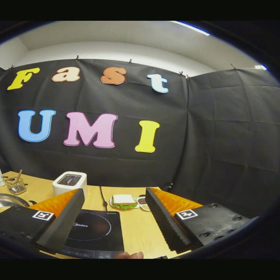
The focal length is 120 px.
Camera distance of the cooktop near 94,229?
251 mm
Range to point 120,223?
324 mm
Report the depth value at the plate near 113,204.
456 mm
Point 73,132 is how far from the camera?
681 mm
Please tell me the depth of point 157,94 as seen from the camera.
860 mm
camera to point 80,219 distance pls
286 mm
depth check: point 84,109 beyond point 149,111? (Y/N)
N
